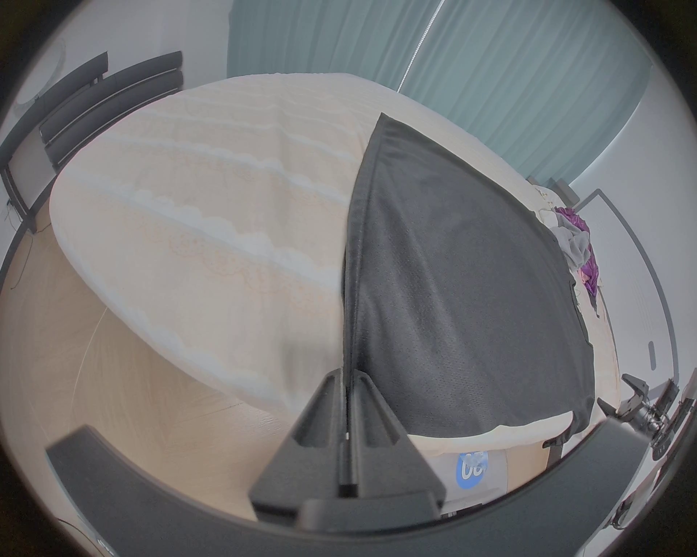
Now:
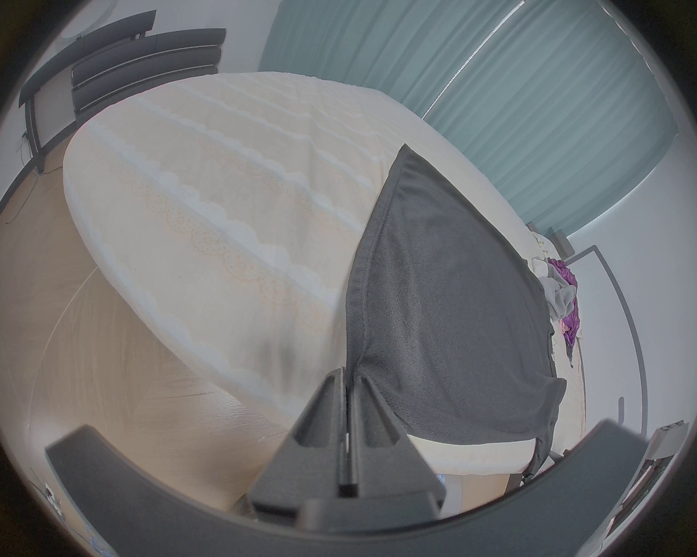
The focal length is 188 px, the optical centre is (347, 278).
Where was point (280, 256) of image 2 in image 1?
[262, 243]
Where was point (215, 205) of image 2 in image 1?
[189, 207]
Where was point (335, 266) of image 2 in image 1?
[325, 242]
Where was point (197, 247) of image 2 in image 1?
[176, 252]
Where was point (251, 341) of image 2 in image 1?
[243, 338]
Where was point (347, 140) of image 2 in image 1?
[319, 120]
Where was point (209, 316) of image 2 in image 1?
[196, 319]
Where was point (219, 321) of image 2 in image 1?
[207, 323]
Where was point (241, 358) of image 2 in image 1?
[236, 359]
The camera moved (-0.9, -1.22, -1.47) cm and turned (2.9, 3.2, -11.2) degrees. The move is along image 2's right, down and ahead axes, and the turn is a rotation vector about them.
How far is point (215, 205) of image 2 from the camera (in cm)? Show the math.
In image 1: (189, 207)
Lens distortion: too large to triangulate
Estimated depth: about 11.5 cm
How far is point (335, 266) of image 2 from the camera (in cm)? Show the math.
In image 1: (325, 242)
Lens distortion: small
With the camera's turn undone = (325, 242) rotated by (-2.9, -3.2, 11.2) degrees = (321, 247)
Shift in y = 247 - 266 = -19 px
Pixels from centre = 247 - 278 = -31 px
Depth = (focal length * move down - pixels from centre * move ahead) / shift = (188 * (-1.22) - (-31) * (-1.47)) / (-19) = (-229.36 - 45.57) / (-19) = -274.93 / (-19) = 14.5 cm
